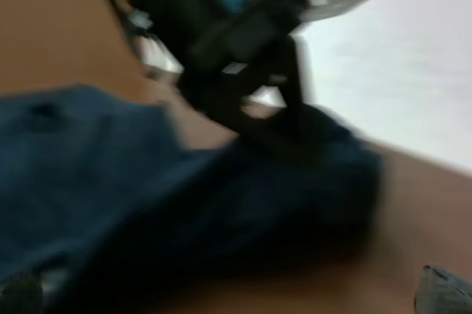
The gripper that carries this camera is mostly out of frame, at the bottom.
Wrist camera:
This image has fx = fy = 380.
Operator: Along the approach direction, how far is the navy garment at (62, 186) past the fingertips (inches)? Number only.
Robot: 14.0
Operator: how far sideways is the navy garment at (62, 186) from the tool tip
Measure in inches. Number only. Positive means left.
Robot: 8.4
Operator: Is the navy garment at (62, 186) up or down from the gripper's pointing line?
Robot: down
